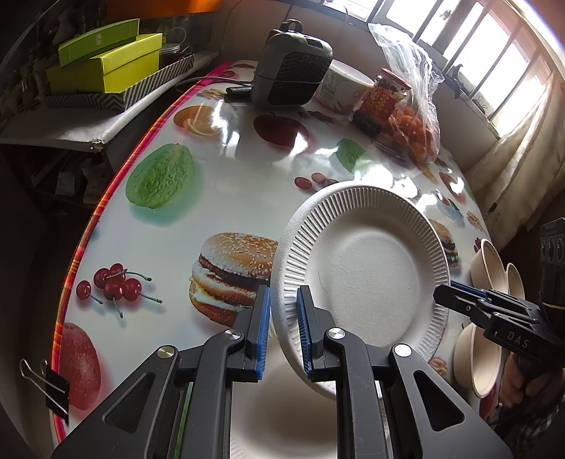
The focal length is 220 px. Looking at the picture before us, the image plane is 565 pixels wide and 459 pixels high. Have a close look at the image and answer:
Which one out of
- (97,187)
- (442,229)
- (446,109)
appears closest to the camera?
(442,229)

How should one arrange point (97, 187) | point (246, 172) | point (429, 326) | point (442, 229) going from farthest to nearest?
1. point (97, 187)
2. point (442, 229)
3. point (246, 172)
4. point (429, 326)

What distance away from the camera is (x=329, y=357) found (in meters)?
0.071

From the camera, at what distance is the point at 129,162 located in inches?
7.57

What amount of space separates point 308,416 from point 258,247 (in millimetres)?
155

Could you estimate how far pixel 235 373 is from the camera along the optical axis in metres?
0.065

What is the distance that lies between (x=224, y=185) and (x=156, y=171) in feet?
0.255

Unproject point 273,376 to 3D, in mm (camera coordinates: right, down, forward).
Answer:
(-6, 107, 142)

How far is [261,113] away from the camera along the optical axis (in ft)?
0.961

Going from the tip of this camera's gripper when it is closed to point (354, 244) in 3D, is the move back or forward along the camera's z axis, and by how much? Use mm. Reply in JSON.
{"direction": "forward", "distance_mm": 30}

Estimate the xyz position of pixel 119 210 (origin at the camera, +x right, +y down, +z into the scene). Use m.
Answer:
(-0.155, -0.025, 0.165)

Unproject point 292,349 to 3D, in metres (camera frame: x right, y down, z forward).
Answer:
(0.007, 0.063, 0.110)

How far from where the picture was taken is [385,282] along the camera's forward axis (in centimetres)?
15.7

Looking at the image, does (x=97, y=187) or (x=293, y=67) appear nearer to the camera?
(x=293, y=67)

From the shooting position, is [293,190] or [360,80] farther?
[360,80]

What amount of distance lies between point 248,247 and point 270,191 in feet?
0.226

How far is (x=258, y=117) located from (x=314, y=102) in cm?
15.6

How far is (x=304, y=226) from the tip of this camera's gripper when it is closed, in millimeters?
46

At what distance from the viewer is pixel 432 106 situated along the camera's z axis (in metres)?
0.349

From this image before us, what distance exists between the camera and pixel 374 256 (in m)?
0.163

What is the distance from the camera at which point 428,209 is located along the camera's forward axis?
31.0cm

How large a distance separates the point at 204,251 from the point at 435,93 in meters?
0.754

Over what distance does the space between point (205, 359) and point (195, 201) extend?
0.161 m

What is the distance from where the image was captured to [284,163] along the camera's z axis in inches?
9.85

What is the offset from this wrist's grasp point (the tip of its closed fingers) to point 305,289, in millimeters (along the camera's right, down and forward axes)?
(14, -6, -15)

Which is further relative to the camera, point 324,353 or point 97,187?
point 97,187

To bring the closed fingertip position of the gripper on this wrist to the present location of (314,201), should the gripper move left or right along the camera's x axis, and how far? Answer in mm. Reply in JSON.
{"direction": "right", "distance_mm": 24}
